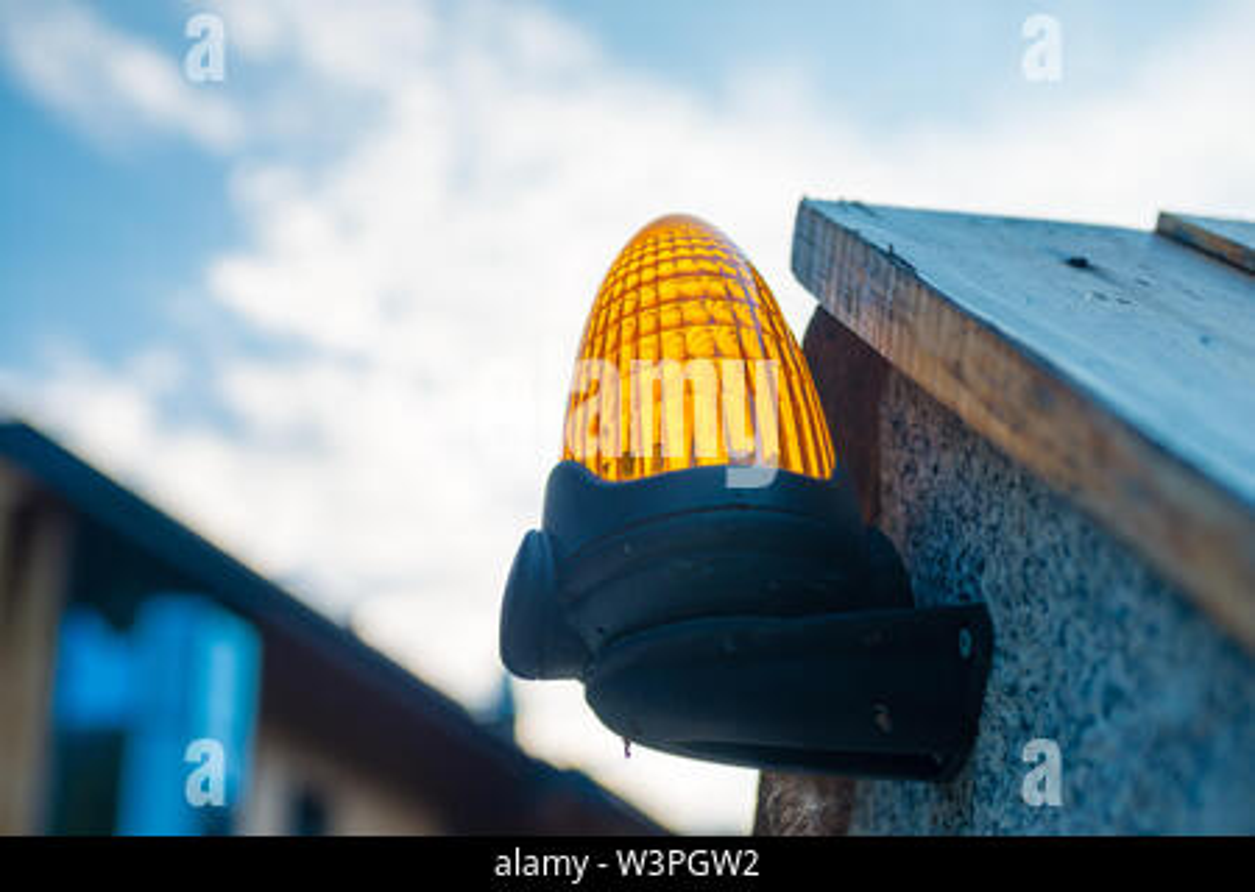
Next: the spot at pixel column 15, row 681 or the orange lamp lens at column 690, row 366, which is closer to the camera?
the orange lamp lens at column 690, row 366
In this picture, how far from the camera is the lamp mounting base at column 804, row 689?
approx. 48.4cm
I need to know which is nearer the camera, the spot at pixel column 1052, row 650 or the spot at pixel column 1175, row 539.
the spot at pixel column 1175, row 539
